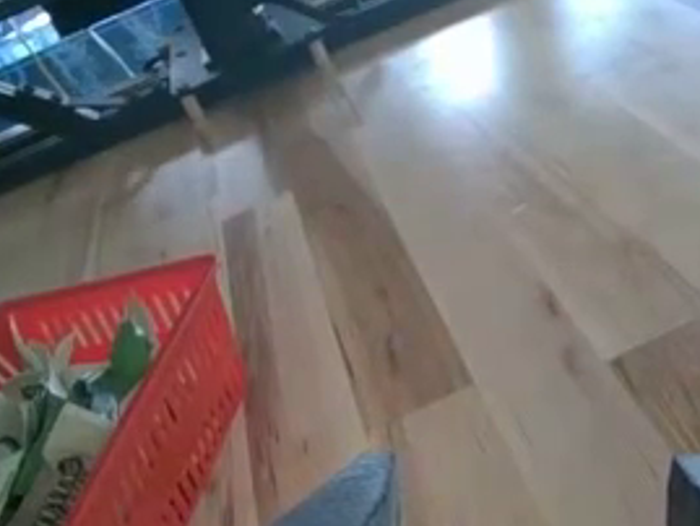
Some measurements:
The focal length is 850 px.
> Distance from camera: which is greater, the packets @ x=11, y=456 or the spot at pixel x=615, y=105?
The farther one is the spot at pixel x=615, y=105.
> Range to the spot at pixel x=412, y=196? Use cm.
Estimated at 44.6 cm.
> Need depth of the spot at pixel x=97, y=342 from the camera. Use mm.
The depth is 355 mm.
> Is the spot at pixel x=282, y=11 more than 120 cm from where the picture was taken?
No.
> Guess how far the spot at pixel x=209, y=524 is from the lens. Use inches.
Roughly 11.8 in.
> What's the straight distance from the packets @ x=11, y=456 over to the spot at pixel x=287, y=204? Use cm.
Straight line: 23.5 cm.
